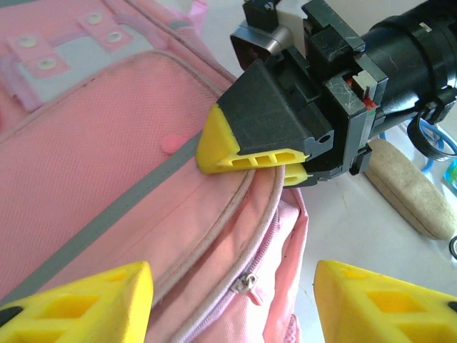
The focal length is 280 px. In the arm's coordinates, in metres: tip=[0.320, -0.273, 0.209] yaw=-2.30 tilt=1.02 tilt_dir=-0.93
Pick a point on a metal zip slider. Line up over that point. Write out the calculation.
Metal zip slider: pixel (246, 284)
Going straight down, the gripper lands at: (204, 293)
Error right in the image ≈ 0.025 m
Error up in the image ≈ 0.006 m
Image right, in the arm's axes = (cos(yaw), sin(yaw)) = (cos(-2.30), sin(-2.30)) = (-0.666, -0.746)
Image up, in the arm's axes = (-sin(yaw), cos(yaw)) = (0.746, -0.666)
Move = error right × image right + error up × image up = 0.025 × (-0.666, -0.746) + 0.006 × (0.746, -0.666) = (-0.012, -0.023) m
Target = tip + move = (0.320, -0.273) + (-0.012, -0.023) = (0.308, -0.296) m
Length of the move = √((-0.012)² + (-0.023)²) = 0.026 m
Already lined up (within 0.02 m)? 0.026 ≥ 0.02, so no
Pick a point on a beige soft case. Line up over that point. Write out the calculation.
Beige soft case: pixel (410, 186)
Going straight down, the gripper lands at: (204, 293)
Error right in the image ≈ 0.303 m
Error up in the image ≈ 0.157 m
Image right, in the arm's axes = (cos(yaw), sin(yaw)) = (cos(-2.30), sin(-2.30)) = (-0.666, -0.746)
Image up, in the arm's axes = (-sin(yaw), cos(yaw)) = (0.746, -0.666)
Move = error right × image right + error up × image up = 0.303 × (-0.666, -0.746) + 0.157 × (0.746, -0.666) = (-0.085, -0.331) m
Target = tip + move = (0.320, -0.273) + (-0.085, -0.331) = (0.235, -0.604) m
Length of the move = √((-0.085)² + (-0.331)²) = 0.342 m
Already lined up (within 0.02 m)? 0.342 ≥ 0.02, so no
